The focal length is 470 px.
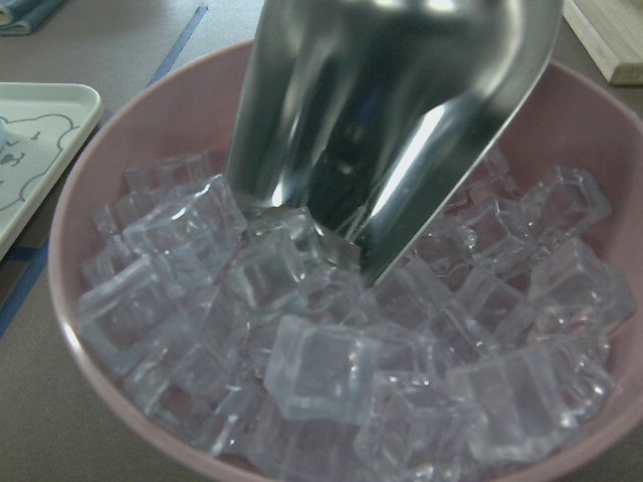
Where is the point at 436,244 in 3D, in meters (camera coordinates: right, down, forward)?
(0.050, 0.000, 0.204)

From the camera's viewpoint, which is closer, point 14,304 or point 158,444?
point 158,444

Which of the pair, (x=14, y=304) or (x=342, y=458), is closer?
(x=342, y=458)

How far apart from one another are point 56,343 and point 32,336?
0.57 inches

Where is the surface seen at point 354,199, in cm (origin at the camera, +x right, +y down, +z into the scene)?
(1.2, -1.7, 17.6)

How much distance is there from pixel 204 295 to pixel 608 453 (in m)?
0.172

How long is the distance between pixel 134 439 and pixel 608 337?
0.185 metres

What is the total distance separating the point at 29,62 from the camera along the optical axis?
0.410 meters

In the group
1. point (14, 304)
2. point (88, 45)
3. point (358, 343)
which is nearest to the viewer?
point (358, 343)

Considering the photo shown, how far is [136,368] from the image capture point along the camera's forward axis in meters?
0.130

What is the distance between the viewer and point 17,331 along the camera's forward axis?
9.21 inches

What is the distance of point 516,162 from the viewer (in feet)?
0.709

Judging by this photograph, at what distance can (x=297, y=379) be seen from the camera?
0.127 metres

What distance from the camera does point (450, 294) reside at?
0.610 feet

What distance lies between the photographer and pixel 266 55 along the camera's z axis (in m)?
0.173

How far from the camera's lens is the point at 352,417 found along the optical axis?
0.124m

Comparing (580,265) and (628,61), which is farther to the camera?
(628,61)

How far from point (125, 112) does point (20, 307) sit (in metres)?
0.127

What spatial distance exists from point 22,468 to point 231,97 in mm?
185

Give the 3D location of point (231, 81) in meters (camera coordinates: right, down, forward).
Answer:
(-0.043, -0.077, 0.223)

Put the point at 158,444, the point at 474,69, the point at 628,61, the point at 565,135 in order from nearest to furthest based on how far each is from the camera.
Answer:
the point at 158,444 → the point at 474,69 → the point at 565,135 → the point at 628,61

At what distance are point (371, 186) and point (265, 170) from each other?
0.136 feet

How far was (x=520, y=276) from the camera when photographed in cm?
18.8
